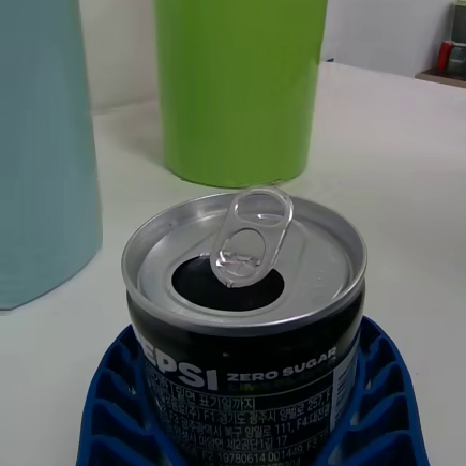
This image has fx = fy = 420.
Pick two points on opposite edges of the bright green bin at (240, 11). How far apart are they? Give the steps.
Actual size ≈ 14.0 cm
Edges: (158, 42), (320, 42)
Apparent size = 320 − 158 = 162 px
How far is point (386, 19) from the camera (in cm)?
110.0
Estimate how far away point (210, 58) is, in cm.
33.5
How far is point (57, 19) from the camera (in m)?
0.211
